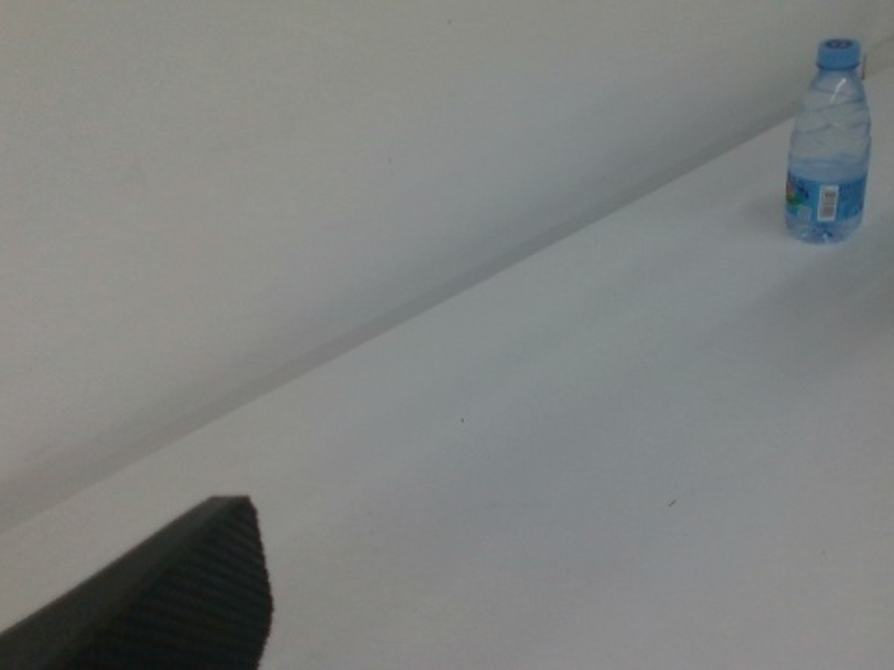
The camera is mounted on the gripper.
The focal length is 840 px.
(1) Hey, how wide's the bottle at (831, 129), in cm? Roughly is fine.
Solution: My estimate is 6 cm.
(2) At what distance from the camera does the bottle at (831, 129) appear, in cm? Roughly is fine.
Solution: Roughly 68 cm.
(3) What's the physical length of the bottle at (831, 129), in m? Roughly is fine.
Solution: Probably 0.17 m.
